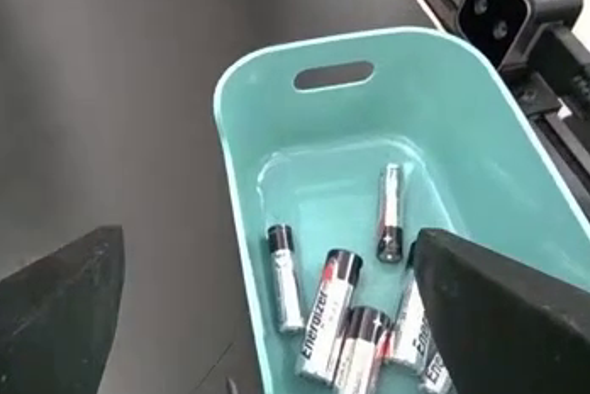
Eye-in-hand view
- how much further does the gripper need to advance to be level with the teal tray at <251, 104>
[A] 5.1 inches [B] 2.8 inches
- [A] 5.1 inches
